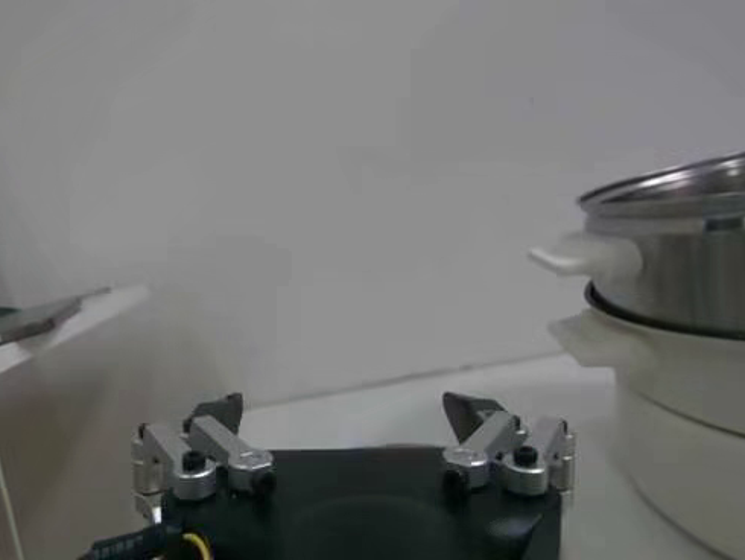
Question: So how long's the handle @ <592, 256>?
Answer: 2.8 inches

